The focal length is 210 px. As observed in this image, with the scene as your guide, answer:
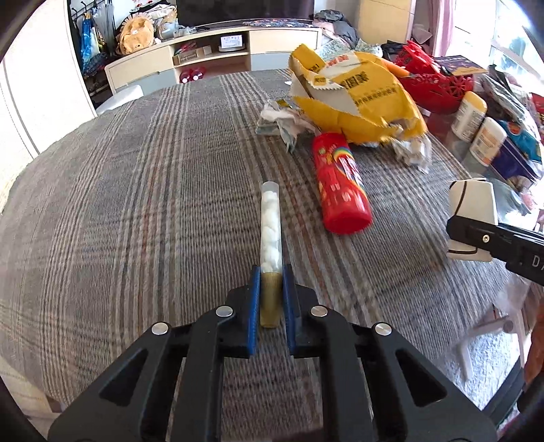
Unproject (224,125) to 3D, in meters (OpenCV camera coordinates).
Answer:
(-0.058, -0.112, 0.229)

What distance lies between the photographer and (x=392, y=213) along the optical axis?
0.154 meters

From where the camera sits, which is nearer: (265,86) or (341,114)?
(341,114)

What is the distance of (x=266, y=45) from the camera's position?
1001 millimetres

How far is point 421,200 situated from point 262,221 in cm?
15.2

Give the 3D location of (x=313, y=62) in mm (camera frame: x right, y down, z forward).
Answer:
(35, -134, 140)

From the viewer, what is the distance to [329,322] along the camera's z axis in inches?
2.69

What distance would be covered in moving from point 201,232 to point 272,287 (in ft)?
0.225

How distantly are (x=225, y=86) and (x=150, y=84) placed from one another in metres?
1.201

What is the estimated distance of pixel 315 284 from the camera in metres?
0.123

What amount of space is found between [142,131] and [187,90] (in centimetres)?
14.3

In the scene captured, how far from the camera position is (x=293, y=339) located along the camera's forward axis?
6.5cm

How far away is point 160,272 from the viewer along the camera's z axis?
4.95 inches

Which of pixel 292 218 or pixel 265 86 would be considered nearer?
pixel 292 218

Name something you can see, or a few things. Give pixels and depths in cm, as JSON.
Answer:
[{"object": "plaid tablecloth", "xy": [136, 204], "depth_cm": 16.0}, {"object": "low cabinet", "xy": [211, 58], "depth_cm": 103.4}]

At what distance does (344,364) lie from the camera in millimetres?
48

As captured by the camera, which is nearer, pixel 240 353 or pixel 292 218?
pixel 240 353

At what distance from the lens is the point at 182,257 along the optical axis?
13.3cm
